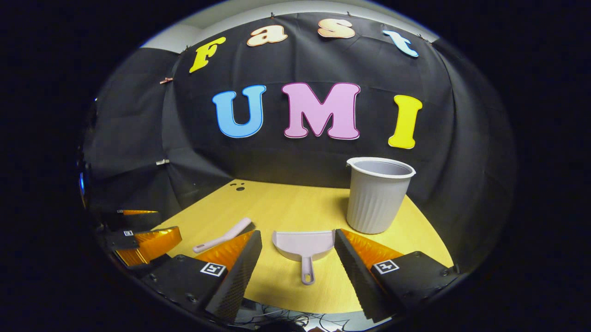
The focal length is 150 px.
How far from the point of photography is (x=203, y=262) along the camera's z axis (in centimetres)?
6.2

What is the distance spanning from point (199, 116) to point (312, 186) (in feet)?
2.54

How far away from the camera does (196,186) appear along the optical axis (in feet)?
2.46

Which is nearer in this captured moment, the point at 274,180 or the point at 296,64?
the point at 296,64

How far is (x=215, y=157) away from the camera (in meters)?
0.77

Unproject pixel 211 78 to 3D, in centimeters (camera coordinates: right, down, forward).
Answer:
(-45.5, -55.5, 54.5)

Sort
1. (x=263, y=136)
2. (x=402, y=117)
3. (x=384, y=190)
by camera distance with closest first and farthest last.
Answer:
(x=384, y=190) → (x=402, y=117) → (x=263, y=136)

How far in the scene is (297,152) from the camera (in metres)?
0.66

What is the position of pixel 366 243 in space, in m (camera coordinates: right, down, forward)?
(0.059, 0.070, 0.099)

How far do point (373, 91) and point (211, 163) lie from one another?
92.7 cm

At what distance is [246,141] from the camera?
690 mm

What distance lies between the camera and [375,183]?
333mm

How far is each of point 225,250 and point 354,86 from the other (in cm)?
64.2

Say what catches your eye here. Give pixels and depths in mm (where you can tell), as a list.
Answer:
- grey ribbed garbage bin [378, 196]: 337 mm
- matching dustpan [302, 244]
- broom [224, 237]

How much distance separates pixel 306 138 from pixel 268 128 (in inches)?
7.14

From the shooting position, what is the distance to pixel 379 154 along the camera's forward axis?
57.4 centimetres

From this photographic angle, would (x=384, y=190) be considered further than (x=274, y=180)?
No

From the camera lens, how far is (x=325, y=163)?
65.9 centimetres
